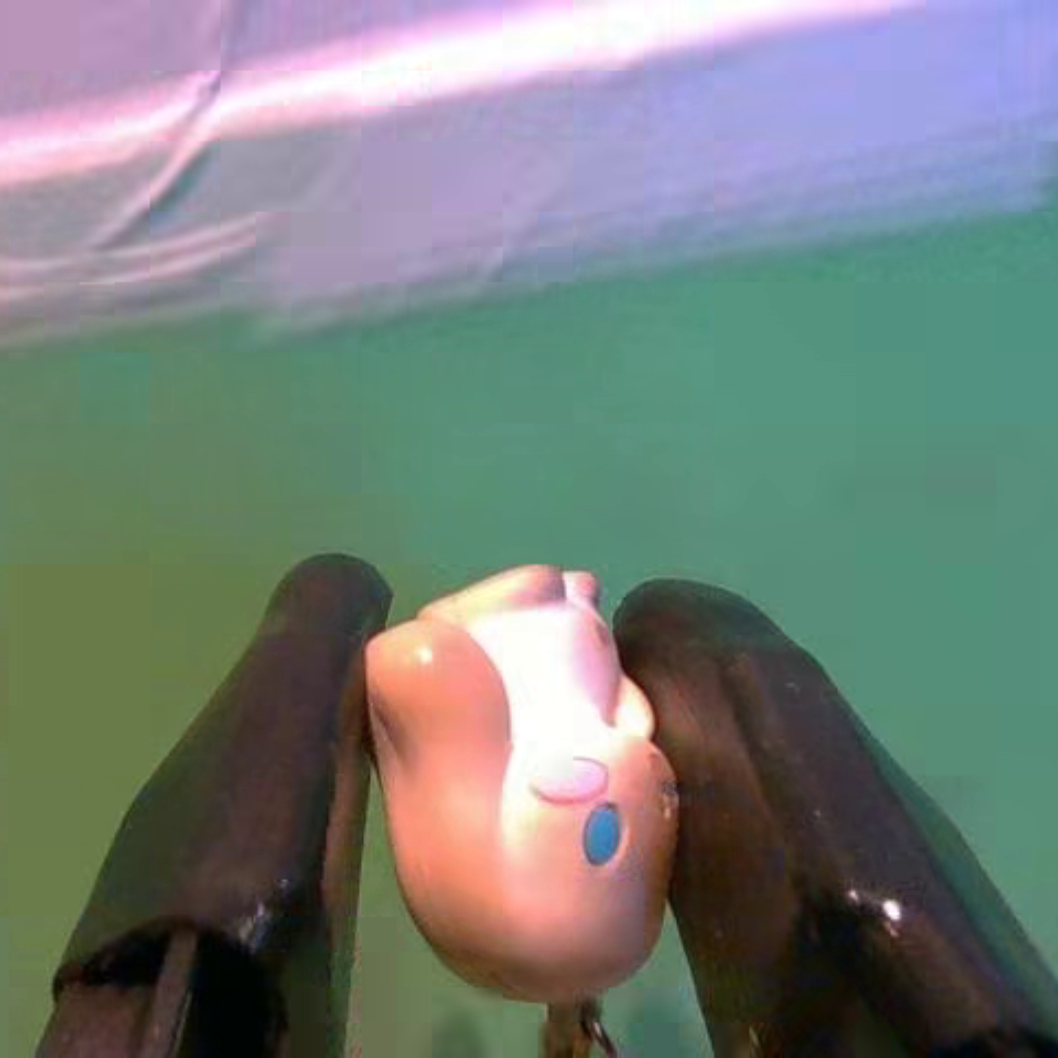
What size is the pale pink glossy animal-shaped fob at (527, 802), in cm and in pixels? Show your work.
True size ≈ 3.6 cm
Endpoints: (457, 593), (591, 994)
Size in pixels = sqrt((591 - 457)^2 + (994 - 593)^2) = 423 px
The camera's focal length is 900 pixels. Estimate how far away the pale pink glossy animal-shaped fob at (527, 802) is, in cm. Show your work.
Distance from the camera = focal length * true size / size in pixels = 900 * 3.6 / 423 = 7.7 cm
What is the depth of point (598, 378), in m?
0.13
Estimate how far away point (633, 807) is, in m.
0.07
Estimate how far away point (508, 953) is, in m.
0.07
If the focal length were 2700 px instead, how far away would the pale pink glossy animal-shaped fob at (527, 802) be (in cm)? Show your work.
Distance from the camera = focal length * true size / size in pixels = 2700 * 3.6 / 423 = 23.0 cm
